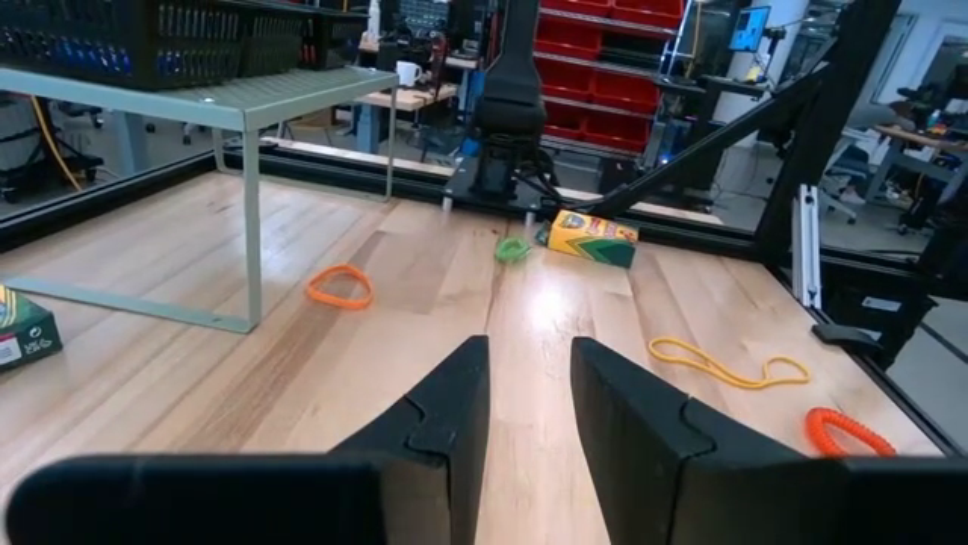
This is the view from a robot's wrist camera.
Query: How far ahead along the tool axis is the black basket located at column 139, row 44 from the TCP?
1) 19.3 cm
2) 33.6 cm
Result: 1
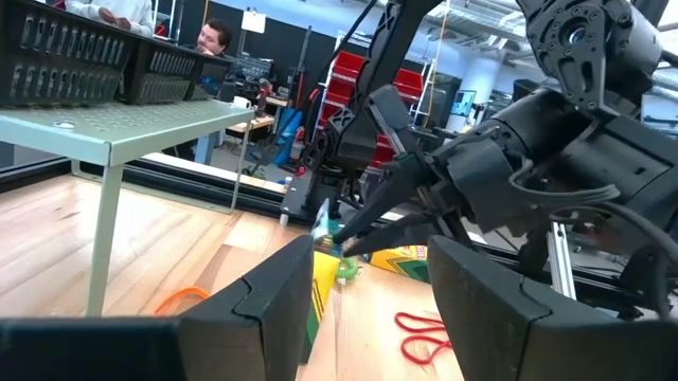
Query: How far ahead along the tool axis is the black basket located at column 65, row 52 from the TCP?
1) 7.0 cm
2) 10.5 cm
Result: 2
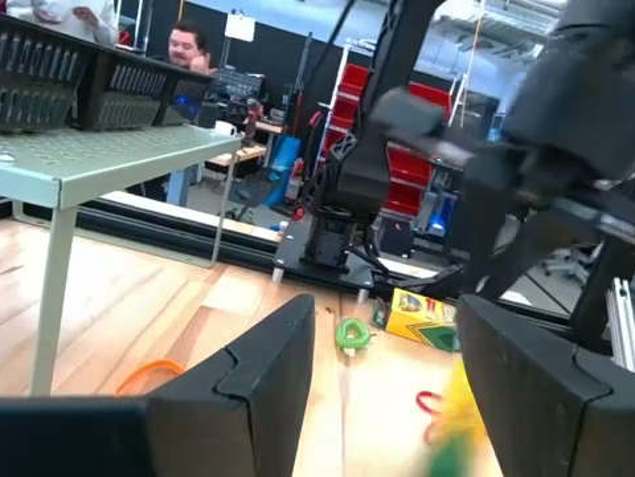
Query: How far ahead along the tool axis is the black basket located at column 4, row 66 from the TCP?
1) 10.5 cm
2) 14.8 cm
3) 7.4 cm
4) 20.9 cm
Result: 1
